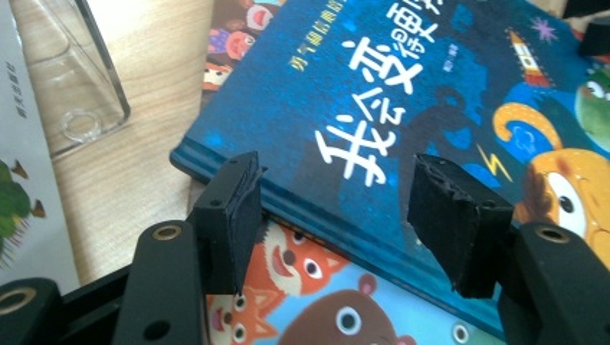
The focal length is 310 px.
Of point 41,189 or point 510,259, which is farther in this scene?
point 41,189

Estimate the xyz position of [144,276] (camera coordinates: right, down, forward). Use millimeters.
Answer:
(-28, 18, 54)

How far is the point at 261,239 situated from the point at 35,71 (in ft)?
0.415

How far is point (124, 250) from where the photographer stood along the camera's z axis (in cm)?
12.2

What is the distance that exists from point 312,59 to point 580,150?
15.4 cm

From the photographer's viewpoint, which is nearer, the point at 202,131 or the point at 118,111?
the point at 202,131

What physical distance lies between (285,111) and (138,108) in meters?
0.071

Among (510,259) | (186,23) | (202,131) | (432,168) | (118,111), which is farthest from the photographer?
(186,23)

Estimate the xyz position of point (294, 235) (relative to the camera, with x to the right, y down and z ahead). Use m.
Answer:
(-0.004, 0.024, 0.120)

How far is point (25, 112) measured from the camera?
11.7cm

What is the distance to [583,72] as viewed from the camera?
0.198 meters

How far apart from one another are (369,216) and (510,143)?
9.2cm

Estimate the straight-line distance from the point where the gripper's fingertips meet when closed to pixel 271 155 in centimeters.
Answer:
2.6

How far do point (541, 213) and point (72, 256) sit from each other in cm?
19.7

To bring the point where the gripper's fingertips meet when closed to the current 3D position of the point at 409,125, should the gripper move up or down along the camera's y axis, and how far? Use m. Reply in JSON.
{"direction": "up", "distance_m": 0.024}

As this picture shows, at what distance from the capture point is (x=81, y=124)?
13.4 centimetres

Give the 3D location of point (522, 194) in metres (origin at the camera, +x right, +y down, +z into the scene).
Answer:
(0.103, 0.011, 0.147)

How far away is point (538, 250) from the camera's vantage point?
5.8 cm

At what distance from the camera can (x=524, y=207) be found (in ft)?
0.472

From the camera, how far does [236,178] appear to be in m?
0.081

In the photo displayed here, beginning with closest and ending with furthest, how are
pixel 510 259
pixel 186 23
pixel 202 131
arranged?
pixel 510 259 → pixel 202 131 → pixel 186 23

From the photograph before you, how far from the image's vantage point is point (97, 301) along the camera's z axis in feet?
0.202

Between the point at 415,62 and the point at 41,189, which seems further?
the point at 415,62

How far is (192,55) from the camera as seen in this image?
0.162m

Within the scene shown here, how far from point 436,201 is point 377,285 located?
0.053 m

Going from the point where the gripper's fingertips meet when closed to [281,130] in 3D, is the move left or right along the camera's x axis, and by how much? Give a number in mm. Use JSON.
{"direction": "left", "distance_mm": 19}

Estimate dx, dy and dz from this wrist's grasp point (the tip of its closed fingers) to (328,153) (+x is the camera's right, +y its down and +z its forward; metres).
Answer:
(0.000, -0.010, 0.016)
